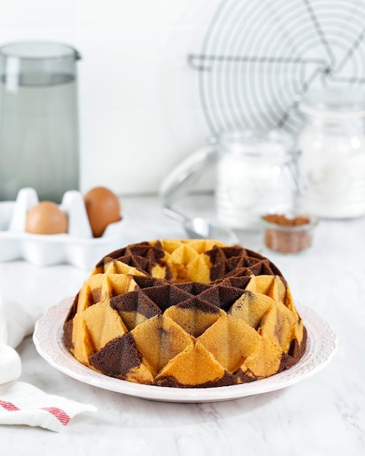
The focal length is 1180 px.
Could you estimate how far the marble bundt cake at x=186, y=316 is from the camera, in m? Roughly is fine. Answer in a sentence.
Measured from the camera, the marble bundt cake at x=186, y=316 is 1.07 m away.
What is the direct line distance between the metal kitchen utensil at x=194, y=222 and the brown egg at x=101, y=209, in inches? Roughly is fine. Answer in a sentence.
The distance from the metal kitchen utensil at x=194, y=222 to the brown egg at x=101, y=209 is 5 in.
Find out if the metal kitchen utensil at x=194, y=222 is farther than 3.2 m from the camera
no
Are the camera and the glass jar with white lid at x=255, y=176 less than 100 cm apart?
no
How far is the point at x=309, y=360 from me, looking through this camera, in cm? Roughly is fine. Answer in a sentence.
Relative to the camera, the point at x=309, y=360 sits at a depth of 110 cm.
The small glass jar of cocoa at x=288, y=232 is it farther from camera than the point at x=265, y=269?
yes
